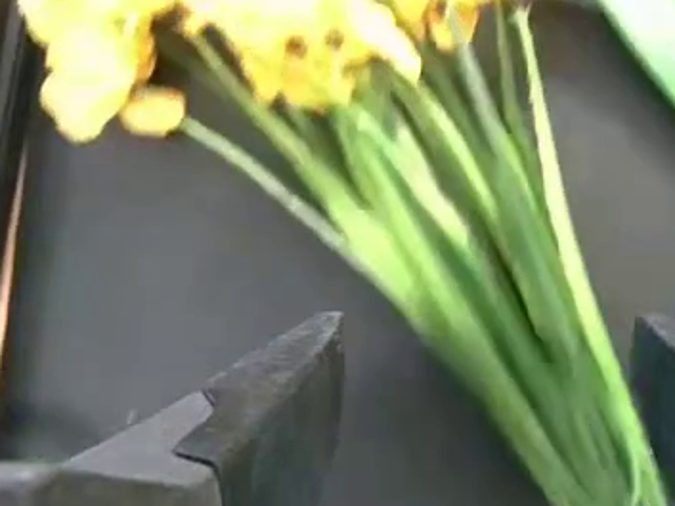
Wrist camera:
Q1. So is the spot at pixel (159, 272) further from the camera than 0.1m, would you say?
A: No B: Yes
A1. B: Yes

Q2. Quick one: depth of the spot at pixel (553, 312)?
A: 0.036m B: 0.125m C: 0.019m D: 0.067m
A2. B: 0.125m

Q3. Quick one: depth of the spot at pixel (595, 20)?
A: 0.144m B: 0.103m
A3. A: 0.144m

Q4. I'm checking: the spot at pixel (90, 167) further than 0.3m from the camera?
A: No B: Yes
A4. A: No

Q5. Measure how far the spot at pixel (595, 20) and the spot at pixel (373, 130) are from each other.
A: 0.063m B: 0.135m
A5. A: 0.063m

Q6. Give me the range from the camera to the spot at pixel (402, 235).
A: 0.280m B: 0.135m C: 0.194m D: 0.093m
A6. B: 0.135m

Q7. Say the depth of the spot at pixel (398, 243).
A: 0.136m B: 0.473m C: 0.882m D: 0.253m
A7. A: 0.136m

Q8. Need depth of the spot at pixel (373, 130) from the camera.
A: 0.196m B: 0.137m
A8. B: 0.137m

